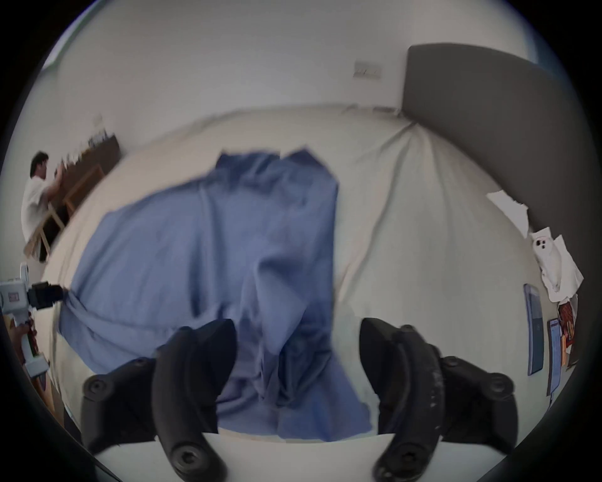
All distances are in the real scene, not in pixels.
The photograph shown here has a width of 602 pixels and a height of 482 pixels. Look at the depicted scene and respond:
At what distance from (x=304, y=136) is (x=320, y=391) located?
22.84 inches

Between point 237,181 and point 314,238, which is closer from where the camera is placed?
point 314,238

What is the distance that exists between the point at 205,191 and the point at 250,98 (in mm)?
951

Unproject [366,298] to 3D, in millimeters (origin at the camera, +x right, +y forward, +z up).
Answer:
(69, 173, -59)

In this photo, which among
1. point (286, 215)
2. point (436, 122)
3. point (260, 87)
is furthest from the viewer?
point (260, 87)

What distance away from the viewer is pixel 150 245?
23.4 centimetres

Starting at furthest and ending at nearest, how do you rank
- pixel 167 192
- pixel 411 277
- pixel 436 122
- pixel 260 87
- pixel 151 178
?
pixel 260 87
pixel 436 122
pixel 151 178
pixel 167 192
pixel 411 277

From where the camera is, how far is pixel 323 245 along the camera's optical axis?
0.209m

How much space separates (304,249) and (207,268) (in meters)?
0.124

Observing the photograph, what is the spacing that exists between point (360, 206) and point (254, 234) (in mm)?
162

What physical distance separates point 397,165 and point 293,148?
25.8cm

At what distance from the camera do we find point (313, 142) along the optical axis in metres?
0.438

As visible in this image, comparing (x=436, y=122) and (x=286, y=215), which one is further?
(x=436, y=122)

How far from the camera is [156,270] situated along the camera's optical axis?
0.203 metres

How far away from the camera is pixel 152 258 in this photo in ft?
0.711

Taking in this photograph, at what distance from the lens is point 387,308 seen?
6.42 inches

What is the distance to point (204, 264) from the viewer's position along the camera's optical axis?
0.672 ft

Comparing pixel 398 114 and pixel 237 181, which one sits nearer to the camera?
pixel 237 181

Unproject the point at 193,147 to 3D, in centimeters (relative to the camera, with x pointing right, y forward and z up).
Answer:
(-41.1, 53.5, 35.7)

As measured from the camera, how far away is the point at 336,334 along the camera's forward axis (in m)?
0.152

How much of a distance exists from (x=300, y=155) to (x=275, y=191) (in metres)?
0.106

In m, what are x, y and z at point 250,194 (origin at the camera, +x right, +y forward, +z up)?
(-0.083, 0.280, 0.078)

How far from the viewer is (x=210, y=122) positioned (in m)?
0.837
